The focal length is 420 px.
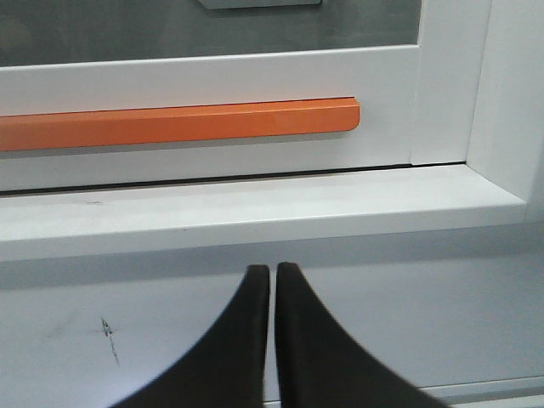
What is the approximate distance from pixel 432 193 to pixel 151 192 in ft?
0.762

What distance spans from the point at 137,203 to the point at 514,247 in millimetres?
303

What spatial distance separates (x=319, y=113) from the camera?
0.338m

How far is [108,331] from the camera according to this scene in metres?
0.362

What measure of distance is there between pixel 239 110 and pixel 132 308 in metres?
0.189

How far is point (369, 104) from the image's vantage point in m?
0.352

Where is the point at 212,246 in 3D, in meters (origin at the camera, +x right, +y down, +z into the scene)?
(-0.050, 0.044, 0.336)

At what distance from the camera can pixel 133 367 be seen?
0.381 metres

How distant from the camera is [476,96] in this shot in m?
0.349

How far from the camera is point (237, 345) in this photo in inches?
2.99

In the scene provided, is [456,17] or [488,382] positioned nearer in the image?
[456,17]

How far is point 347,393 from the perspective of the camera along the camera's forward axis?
60mm

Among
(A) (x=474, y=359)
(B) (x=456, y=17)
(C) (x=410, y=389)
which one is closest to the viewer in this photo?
(C) (x=410, y=389)

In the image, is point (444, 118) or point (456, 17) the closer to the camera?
point (456, 17)

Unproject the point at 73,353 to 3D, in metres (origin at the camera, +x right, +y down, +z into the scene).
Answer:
(-0.175, 0.141, 0.368)

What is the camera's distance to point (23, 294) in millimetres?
339

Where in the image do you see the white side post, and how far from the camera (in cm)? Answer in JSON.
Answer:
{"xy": [447, 85], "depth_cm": 34.4}

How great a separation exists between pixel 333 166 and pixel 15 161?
0.873 feet
